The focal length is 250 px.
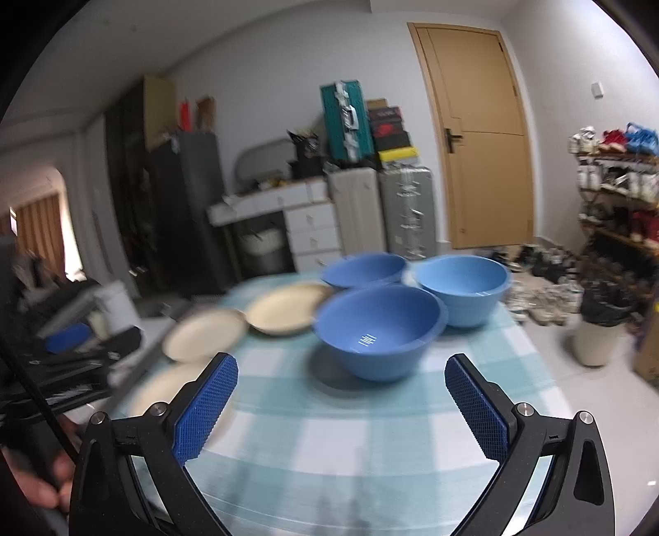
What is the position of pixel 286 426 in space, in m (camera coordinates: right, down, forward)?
(-0.063, 0.165, 0.257)

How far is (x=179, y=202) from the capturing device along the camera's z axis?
1598mm

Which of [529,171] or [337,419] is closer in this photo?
[337,419]

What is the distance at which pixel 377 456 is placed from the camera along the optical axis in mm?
207

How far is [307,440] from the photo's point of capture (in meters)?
0.237

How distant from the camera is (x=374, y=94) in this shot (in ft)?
5.191

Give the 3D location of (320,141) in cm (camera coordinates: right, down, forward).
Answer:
(-14.9, -106.1, 163.8)

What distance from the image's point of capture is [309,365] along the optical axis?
1.182ft

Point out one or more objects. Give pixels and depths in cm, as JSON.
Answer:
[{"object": "checked tablecloth", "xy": [371, 433], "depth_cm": 23.6}]

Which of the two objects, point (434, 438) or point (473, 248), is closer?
point (434, 438)

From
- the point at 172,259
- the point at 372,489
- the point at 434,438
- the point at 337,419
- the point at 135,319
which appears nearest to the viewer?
the point at 372,489

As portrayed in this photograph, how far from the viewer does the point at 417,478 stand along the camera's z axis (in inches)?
6.89

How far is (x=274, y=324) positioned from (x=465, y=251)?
1951 mm

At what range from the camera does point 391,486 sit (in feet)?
0.566

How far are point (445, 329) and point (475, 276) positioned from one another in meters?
0.124

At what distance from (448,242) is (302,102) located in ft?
5.650

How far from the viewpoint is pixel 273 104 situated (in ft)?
5.515

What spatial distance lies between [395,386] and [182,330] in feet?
1.514
